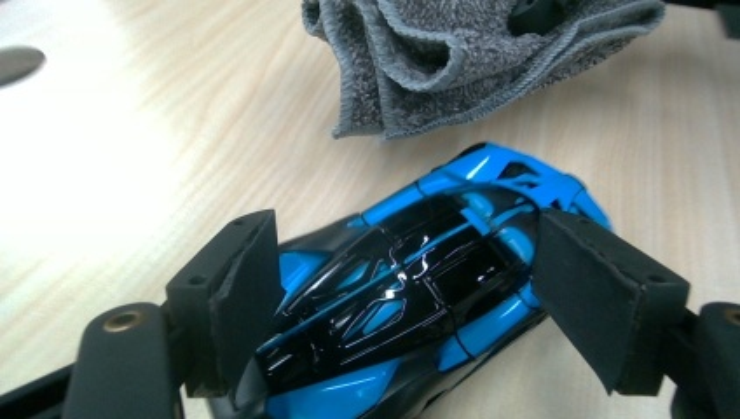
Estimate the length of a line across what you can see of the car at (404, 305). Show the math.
Physical span ≈ 6.4 cm
Edges: (358, 213), (448, 390)
Span in the image = sqrt((448 - 358)^2 + (390 - 213)^2) = 199 px
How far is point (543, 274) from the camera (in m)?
0.090
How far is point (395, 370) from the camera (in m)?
0.104
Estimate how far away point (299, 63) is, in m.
0.237
